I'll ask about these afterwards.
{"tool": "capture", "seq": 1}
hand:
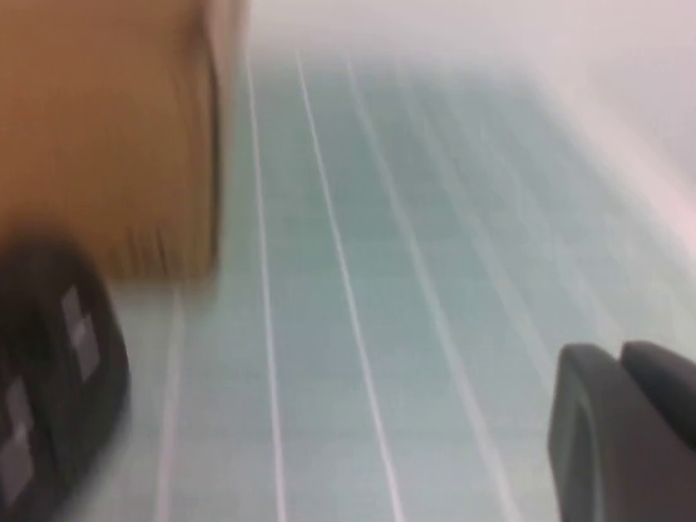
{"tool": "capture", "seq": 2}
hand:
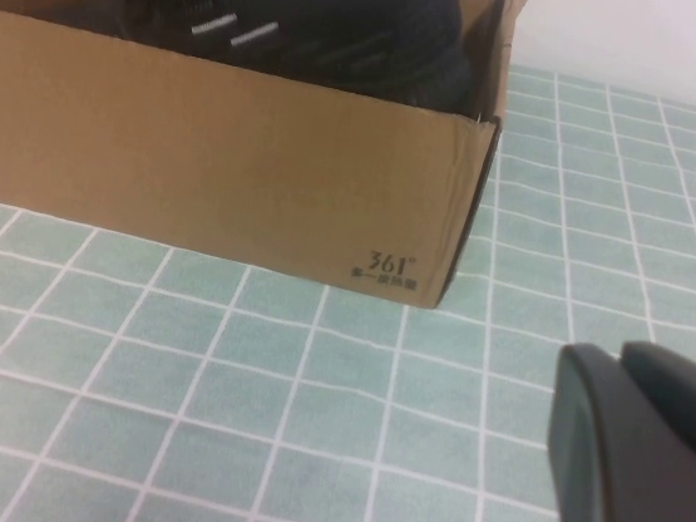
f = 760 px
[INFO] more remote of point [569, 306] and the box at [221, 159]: Point [569, 306]
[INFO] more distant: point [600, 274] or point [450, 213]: Point [600, 274]
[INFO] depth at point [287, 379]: 0.381 meters
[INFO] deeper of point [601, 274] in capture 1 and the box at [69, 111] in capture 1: Point [601, 274] in capture 1
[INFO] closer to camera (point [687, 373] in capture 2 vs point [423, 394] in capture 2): Point [687, 373] in capture 2
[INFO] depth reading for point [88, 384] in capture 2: 0.360 meters
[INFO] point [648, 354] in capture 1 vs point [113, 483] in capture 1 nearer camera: Point [648, 354] in capture 1
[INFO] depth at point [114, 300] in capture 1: 0.406 meters
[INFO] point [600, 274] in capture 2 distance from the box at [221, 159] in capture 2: 0.253 meters
